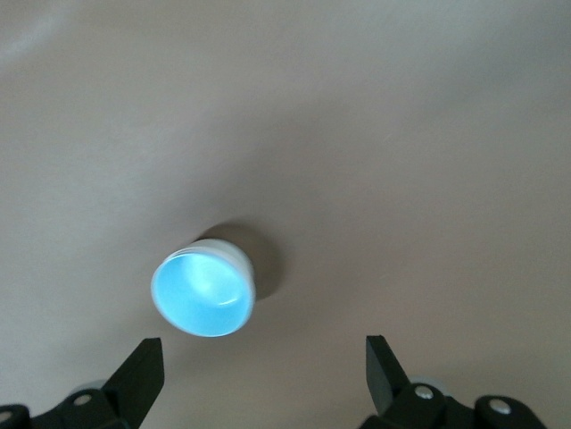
What's the camera's distance to the blue bowl at <203, 294>?
16.6 inches.
From where this photo was taken, how far away is point <24, 175>?
16.9 inches.
Range to point <493, 128>?
13.4 inches.
From the camera's point of view, which is nearer: point <205, 151> or point <358, 15>?
Point <358, 15>.
What's the z-distance of point <37, 125> from the camera?
15.7 inches.
If I drew a straight line from point <245, 134> to the blue bowl at <203, 294>, how long would it be?
7.8 inches.
Distance between point <37, 125> and point <205, 151> please
8.0 inches.
